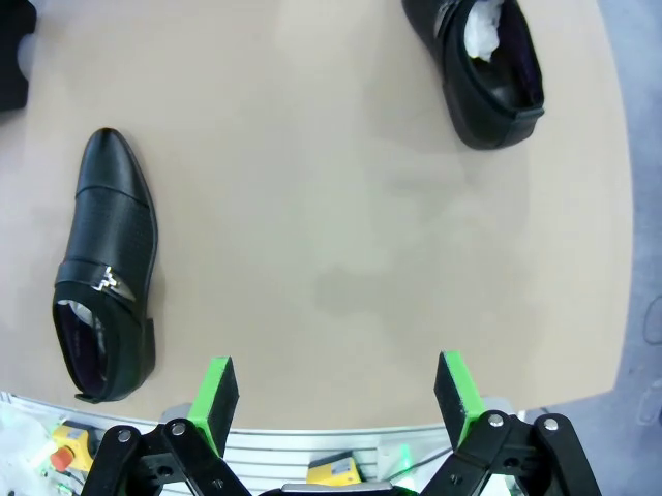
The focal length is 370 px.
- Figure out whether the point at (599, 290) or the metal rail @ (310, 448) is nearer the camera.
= point at (599, 290)
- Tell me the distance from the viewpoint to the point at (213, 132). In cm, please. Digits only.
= 34.4
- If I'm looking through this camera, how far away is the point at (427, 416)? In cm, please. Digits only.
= 36.8
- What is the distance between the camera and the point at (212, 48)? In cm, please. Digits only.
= 33.4
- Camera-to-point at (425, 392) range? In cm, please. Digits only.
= 36.5
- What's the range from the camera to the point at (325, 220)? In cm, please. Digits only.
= 34.9
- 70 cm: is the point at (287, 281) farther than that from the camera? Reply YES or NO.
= NO.
